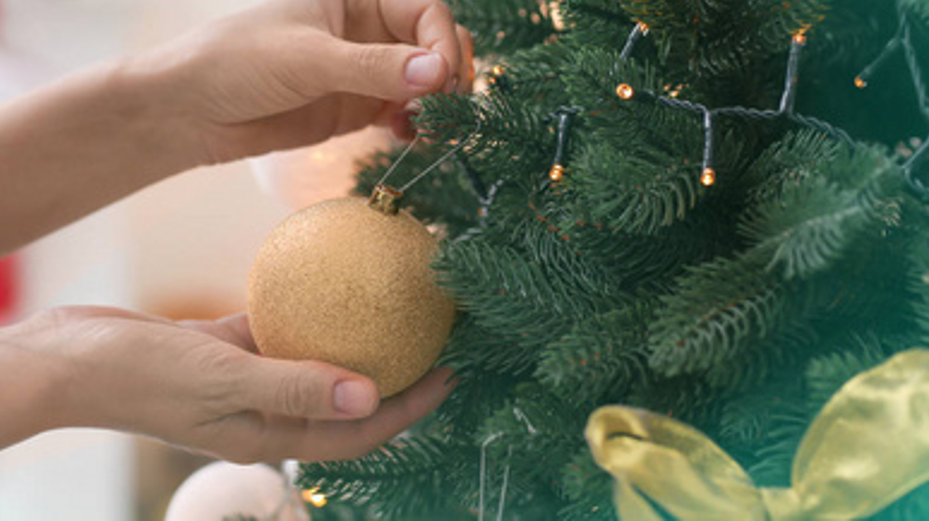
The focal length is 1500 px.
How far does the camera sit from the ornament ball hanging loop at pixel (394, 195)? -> approx. 60.3 cm
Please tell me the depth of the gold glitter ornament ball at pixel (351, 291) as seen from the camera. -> approx. 56.8 cm
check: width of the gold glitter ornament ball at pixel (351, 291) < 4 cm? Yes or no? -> no
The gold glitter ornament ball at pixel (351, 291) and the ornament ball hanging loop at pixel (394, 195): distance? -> approx. 5.2 cm
